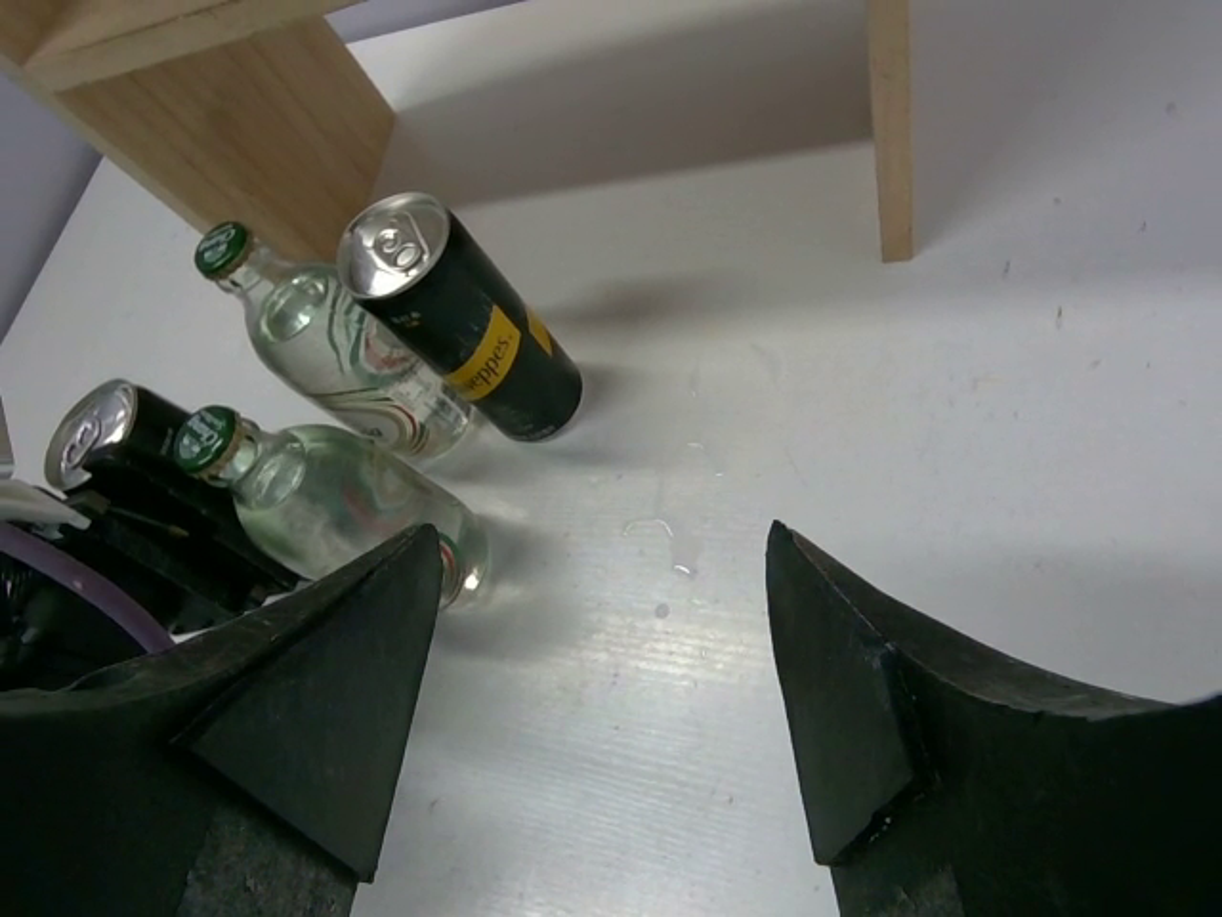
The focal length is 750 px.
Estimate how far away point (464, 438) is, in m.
0.441
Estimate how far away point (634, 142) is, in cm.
49.6
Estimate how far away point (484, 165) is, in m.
0.540
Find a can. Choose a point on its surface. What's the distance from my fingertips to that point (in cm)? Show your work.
Where the fingertips would meet: pixel (599, 548), depth ≈ 14.9 cm
Can: pixel (409, 262), depth ≈ 30.3 cm
Ahead = object depth - fingertip depth = 30.3 - 14.9 = 15.4 cm
Right of the fingertips ≈ -8.3 cm
Down from the fingertips ≈ -9.6 cm
Straight-line distance = sqrt(ahead^2 + right^2 + down^2) = sqrt(15.4^2 + (-8.3)^2 + (-9.6)^2) = 20.0 cm
